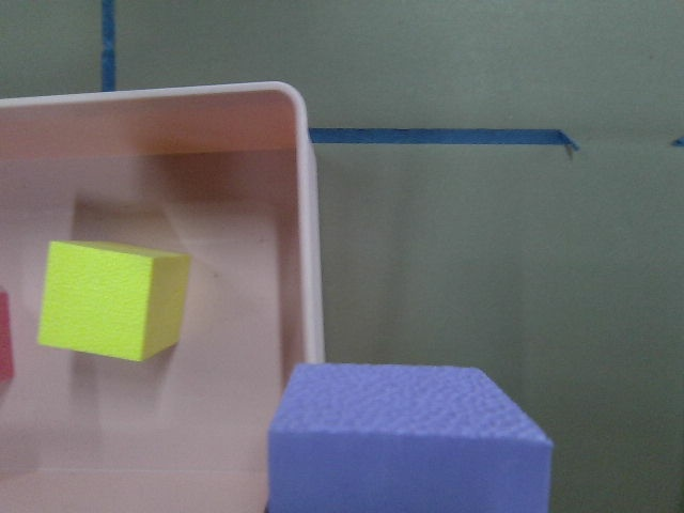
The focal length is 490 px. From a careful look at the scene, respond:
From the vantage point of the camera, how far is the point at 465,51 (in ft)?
1.07

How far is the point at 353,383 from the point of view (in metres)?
0.12

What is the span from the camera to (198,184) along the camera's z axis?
1.115ft

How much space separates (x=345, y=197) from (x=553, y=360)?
0.572ft

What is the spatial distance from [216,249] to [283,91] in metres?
0.14

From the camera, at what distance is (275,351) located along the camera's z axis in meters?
0.34

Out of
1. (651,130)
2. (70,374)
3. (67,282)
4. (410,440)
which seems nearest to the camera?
(410,440)

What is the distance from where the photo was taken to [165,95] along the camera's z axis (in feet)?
0.78

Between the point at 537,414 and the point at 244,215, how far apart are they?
0.776 ft

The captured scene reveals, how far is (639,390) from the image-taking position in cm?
32.1

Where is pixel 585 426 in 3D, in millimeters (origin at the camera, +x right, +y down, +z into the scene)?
(159, 113, 324)

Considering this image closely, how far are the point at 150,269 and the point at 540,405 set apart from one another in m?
0.26

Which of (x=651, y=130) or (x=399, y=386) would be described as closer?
(x=399, y=386)

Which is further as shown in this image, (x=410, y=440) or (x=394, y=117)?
(x=394, y=117)

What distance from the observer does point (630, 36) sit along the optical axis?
0.32 meters

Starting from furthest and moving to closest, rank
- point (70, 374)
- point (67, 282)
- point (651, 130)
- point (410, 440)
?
point (70, 374)
point (651, 130)
point (67, 282)
point (410, 440)

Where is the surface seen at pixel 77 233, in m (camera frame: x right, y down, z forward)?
(-0.187, -0.015, 0.347)

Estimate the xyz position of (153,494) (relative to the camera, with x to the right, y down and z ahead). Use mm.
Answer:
(-123, 155, 319)

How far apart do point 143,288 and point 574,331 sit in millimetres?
270

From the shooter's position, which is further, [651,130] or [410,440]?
[651,130]

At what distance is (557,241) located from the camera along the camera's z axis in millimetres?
323

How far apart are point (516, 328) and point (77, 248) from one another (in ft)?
0.90

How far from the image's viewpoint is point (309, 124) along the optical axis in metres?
0.33
